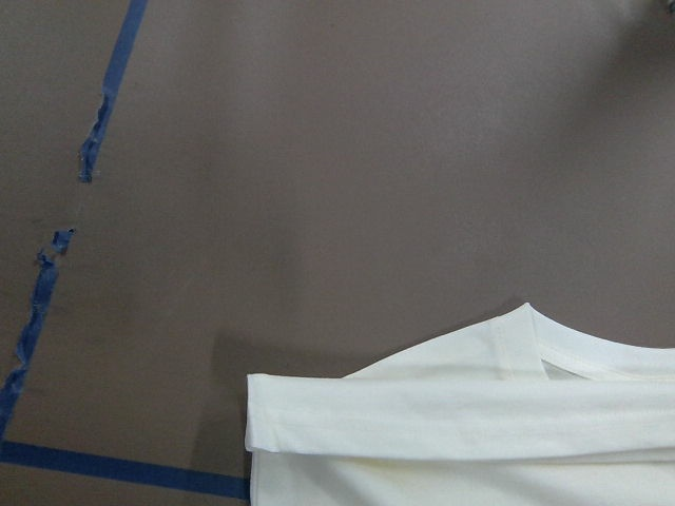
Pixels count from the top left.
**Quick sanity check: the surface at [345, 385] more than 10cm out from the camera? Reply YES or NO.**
YES

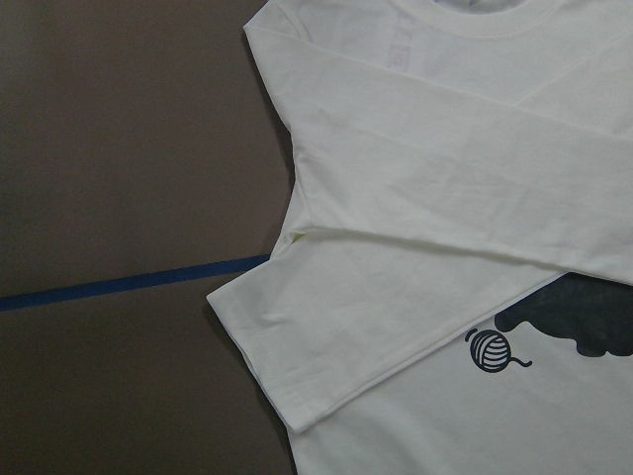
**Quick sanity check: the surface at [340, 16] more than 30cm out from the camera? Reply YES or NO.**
YES

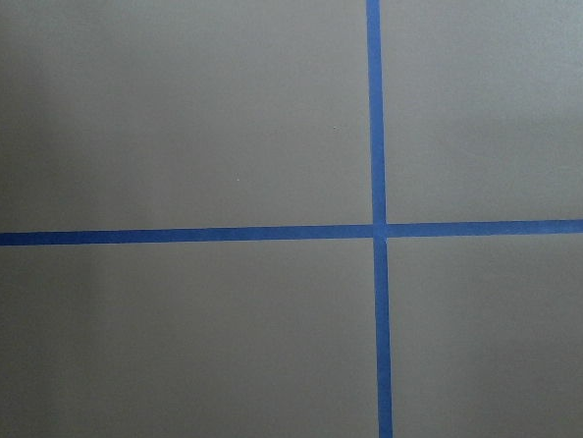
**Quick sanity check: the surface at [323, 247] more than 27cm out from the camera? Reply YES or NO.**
YES

